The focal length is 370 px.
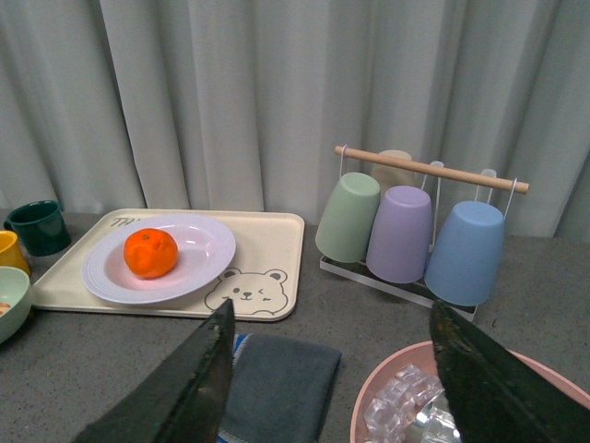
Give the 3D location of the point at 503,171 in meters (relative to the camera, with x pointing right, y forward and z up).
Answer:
(0.366, 0.641, 0.096)

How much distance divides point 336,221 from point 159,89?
360 mm

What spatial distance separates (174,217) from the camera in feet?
2.165

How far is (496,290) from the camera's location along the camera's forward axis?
1.764ft

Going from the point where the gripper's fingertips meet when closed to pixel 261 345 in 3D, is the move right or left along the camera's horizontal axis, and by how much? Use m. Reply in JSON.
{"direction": "left", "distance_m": 0.047}

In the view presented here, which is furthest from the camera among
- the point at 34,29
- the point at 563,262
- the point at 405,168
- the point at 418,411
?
the point at 563,262

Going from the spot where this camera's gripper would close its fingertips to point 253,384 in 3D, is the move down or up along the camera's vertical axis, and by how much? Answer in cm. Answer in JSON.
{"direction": "down", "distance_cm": 14.1}

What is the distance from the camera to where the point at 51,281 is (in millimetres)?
555

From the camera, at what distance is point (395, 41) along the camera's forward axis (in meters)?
0.545

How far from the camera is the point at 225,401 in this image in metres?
0.089

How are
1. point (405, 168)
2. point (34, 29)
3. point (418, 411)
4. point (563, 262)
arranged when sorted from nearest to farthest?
point (418, 411), point (405, 168), point (34, 29), point (563, 262)

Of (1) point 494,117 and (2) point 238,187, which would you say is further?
(2) point 238,187

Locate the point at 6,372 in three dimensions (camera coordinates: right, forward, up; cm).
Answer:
(-33.2, 41.9, -16.8)

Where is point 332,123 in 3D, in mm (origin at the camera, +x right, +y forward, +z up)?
(59, 592, 166)

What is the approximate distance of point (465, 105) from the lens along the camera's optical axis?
23.72 inches

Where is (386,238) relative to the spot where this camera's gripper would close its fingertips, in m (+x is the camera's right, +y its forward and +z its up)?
(0.102, 0.342, 0.007)

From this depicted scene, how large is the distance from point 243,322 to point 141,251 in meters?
0.180

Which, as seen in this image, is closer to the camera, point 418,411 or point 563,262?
point 418,411

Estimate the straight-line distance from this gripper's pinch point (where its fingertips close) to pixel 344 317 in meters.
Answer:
0.403

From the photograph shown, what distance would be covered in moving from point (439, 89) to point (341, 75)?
0.155m

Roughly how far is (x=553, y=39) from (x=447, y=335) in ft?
2.109

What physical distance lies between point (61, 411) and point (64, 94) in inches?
18.95

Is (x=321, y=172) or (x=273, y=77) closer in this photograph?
(x=273, y=77)

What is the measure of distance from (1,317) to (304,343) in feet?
1.146

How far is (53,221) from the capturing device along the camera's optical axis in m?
0.611

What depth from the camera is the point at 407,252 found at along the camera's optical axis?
0.440 metres

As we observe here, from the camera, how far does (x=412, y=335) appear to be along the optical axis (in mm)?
460
